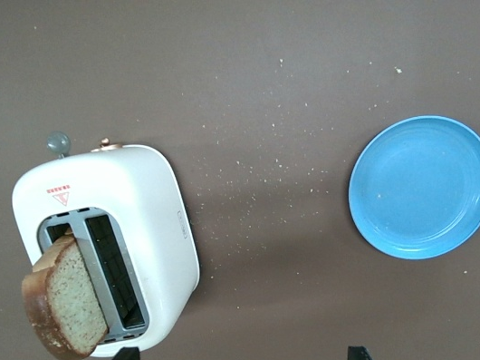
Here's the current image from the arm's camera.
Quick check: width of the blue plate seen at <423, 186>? ~19.7 centimetres
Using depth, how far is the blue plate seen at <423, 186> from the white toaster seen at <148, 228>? ~37.0 centimetres
